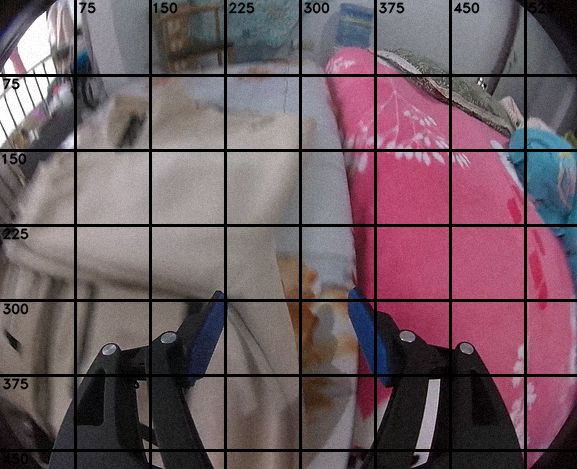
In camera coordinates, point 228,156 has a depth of 8in.
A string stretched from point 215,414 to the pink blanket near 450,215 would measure 9in.
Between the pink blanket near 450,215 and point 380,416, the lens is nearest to point 380,416.
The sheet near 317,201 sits 7in from the camera.
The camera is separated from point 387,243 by 7in.
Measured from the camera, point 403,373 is 2in away.
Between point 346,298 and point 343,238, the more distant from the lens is point 343,238.
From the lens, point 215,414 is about 4in away.
